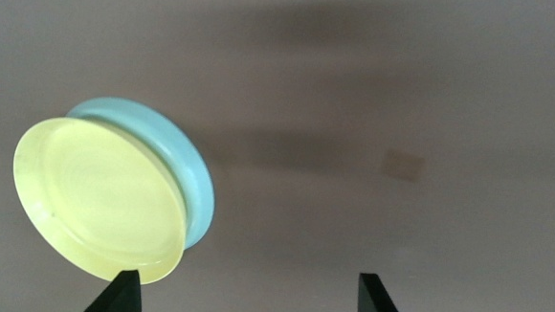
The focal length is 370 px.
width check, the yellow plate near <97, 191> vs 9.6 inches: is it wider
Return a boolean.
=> false
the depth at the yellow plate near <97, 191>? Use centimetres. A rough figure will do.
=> 35
